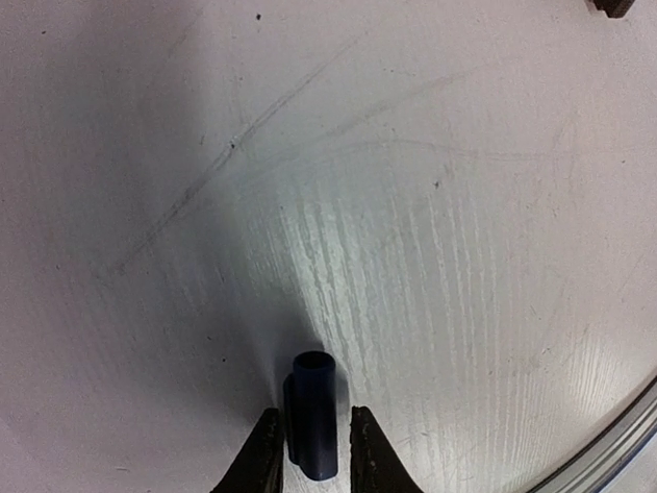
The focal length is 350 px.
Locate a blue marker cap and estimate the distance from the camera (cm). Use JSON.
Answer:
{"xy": [312, 413], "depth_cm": 9.0}

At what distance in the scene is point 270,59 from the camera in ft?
0.247

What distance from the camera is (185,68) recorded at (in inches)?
2.78

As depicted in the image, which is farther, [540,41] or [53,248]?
[540,41]

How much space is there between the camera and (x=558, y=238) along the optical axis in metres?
0.112

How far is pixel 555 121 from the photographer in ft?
0.333

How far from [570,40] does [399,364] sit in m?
0.134

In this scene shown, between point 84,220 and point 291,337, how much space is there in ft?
0.200

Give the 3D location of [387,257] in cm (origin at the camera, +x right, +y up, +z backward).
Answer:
(1.6, -0.3, -9.4)

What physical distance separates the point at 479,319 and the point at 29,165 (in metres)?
0.138

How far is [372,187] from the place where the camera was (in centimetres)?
8.9

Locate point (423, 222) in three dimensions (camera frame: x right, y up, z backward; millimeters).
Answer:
(26, 7, -95)

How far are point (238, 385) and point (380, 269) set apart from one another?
0.165 ft

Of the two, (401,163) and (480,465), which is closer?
(401,163)

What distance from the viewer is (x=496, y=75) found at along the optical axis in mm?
92

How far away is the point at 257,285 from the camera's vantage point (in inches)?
3.40

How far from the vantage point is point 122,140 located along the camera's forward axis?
7.0 cm

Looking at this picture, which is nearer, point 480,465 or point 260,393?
point 260,393
